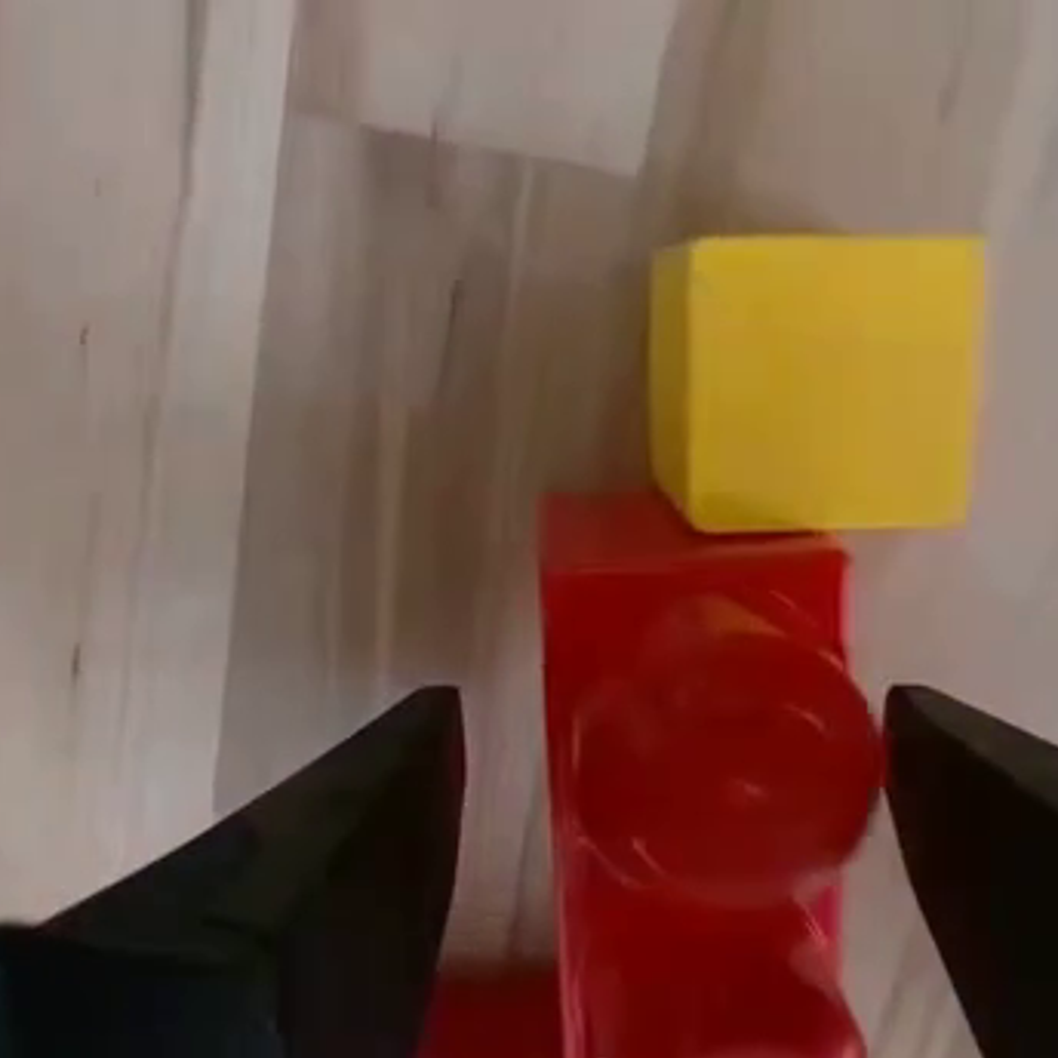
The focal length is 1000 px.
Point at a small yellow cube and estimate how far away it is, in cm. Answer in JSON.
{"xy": [813, 336], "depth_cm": 10.2}
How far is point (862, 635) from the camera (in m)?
0.141
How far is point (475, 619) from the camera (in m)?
0.137
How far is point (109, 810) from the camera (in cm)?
14.0
